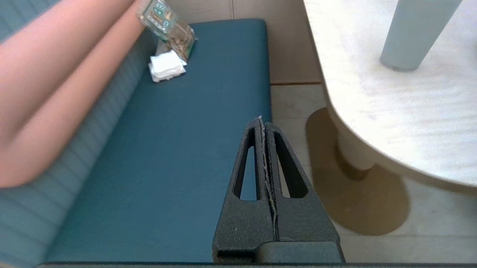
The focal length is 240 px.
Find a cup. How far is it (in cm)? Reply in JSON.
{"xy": [413, 33], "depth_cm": 35.1}
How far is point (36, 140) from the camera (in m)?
0.468
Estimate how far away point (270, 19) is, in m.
1.342
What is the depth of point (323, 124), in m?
1.327
